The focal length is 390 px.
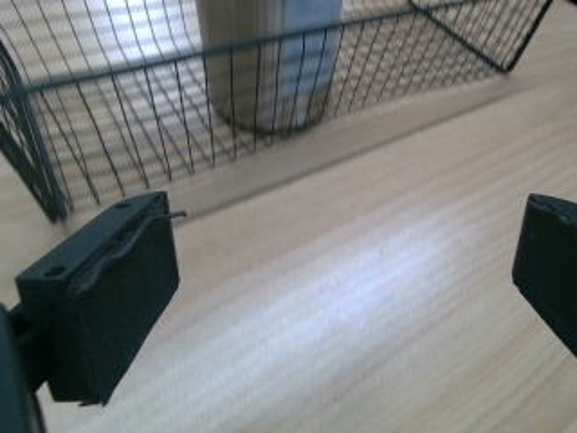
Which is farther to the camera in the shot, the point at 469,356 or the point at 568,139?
the point at 568,139

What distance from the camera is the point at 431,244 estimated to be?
0.217 meters

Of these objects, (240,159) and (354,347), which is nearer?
(354,347)

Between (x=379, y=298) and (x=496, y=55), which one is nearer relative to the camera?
(x=379, y=298)

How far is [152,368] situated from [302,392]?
6.5 centimetres

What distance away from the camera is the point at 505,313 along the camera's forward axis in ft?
0.634

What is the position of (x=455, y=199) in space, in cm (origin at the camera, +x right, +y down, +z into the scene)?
(10.5, -1.1, 23.8)

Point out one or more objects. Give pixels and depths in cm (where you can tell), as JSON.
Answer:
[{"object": "tumbler", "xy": [267, 62]}, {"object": "basket", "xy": [74, 127], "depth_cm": 25.7}]

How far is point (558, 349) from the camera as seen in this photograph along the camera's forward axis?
18.2 cm

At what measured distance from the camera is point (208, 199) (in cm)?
23.0

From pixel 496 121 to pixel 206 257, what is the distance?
235 millimetres

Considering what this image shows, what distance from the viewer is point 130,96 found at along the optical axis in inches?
10.99

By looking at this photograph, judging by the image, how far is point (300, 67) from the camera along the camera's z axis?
0.693 feet

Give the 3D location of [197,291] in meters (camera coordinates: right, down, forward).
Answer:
(-0.044, 0.037, 0.196)

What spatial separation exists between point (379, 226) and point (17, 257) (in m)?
0.188

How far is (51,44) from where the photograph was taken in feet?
1.021

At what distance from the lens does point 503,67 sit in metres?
0.327

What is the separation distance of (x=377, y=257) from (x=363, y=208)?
0.034m
